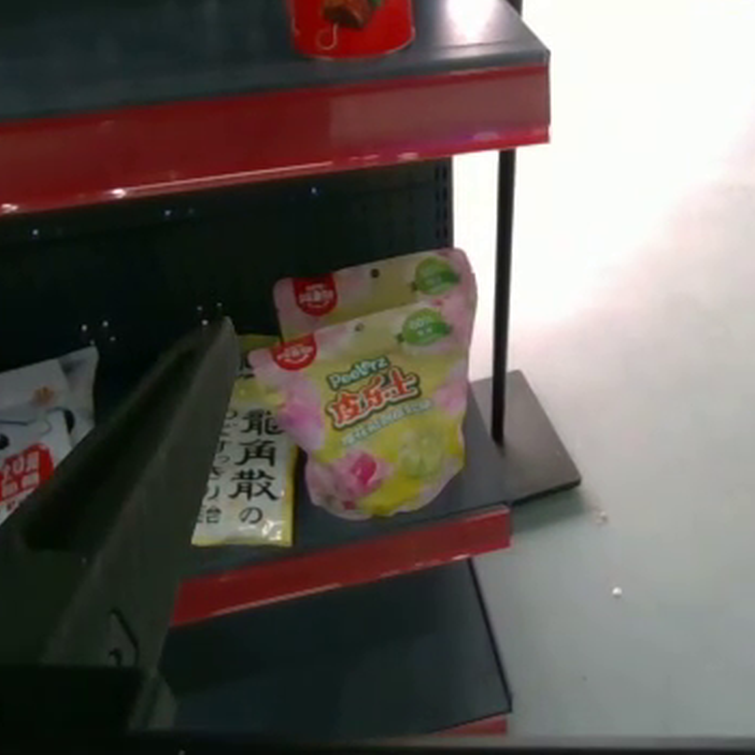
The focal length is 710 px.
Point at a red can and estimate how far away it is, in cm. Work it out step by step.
Position in the image: (351, 13)
Endpoints: (291, 19), (411, 19)
Span in pixels = 411 - 291 = 120 px
Physical span: about 6.0 cm
Distance from the camera = focal length * physical span / span in pixels = 710 * 6.0 / 120 = 35.5 cm
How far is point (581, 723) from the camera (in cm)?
101.6
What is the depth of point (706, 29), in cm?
251.7
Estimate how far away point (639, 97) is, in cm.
219.6
